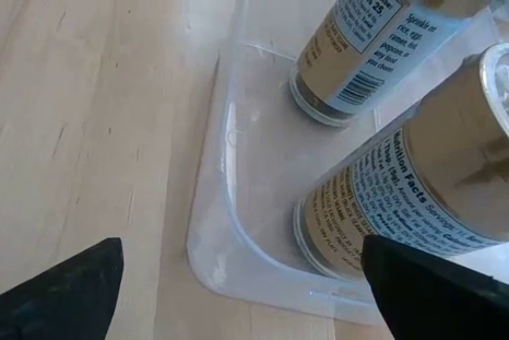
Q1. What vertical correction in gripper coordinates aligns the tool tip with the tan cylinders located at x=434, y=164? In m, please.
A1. Up by 0.025 m

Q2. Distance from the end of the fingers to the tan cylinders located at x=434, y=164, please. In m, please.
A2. Approximately 0.073 m

